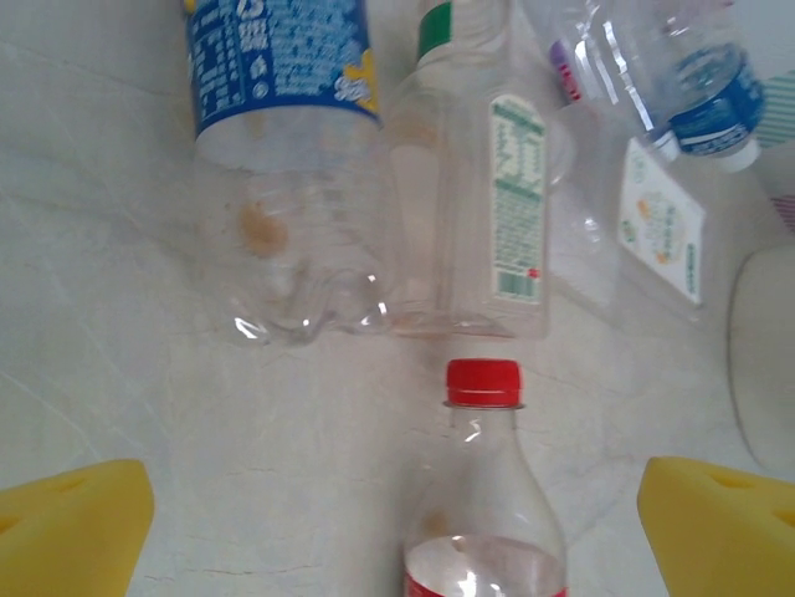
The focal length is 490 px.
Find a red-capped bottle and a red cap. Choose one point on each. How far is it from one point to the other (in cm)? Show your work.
Red-capped bottle: pixel (485, 537), depth ≈ 17.6 cm
Red cap: pixel (478, 382), depth ≈ 18.7 cm
Offset in the image plane ≈ 5.5 cm
Depth offset = 18.7 − 17.6 = 1.1 cm
Total distance = √(offset in the image plane² + depth offset²) = √(5.5² + 1.1²) = 5.6 cm
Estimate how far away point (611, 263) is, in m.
0.234
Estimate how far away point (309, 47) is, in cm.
12.9
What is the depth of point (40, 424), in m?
0.136
